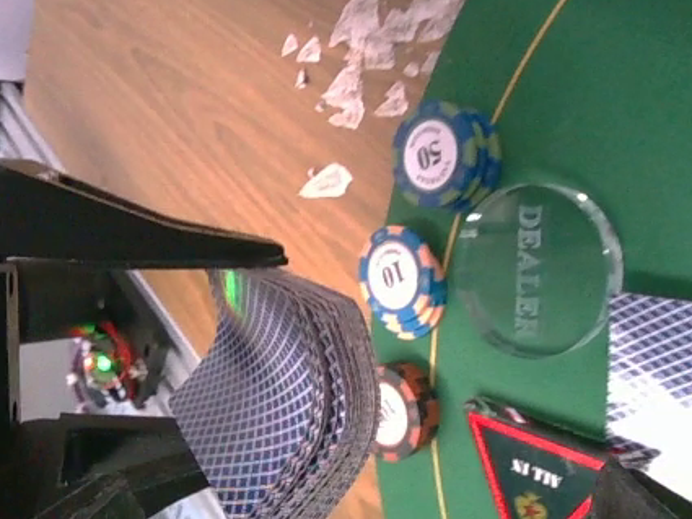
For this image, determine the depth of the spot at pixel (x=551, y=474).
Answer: 8 in
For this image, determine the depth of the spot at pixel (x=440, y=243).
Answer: 10 in
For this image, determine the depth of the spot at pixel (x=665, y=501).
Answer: 3 in
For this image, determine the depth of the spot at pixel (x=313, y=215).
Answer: 12 in
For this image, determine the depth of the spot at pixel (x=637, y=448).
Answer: 8 in
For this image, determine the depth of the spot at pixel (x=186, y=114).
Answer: 16 in
